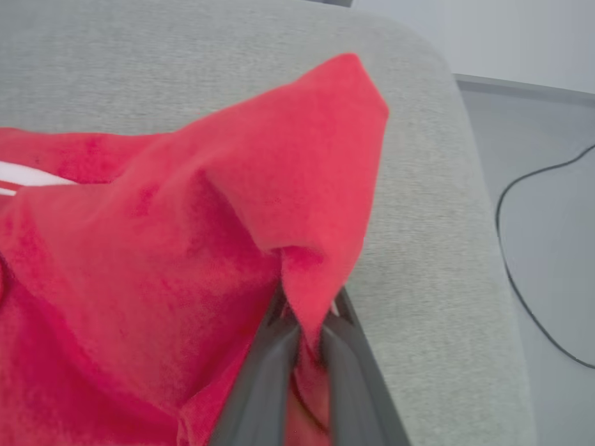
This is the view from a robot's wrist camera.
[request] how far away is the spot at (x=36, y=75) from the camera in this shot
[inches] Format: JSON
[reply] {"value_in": 8.1}
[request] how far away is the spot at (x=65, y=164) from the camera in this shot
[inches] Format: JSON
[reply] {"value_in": 6.6}
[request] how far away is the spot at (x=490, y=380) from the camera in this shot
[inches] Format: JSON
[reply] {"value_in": 8.0}
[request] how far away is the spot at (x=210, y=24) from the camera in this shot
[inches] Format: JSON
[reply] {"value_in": 10.0}
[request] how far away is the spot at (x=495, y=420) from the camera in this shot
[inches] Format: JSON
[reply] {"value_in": 7.7}
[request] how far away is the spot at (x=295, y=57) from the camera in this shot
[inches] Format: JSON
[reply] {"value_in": 10.2}
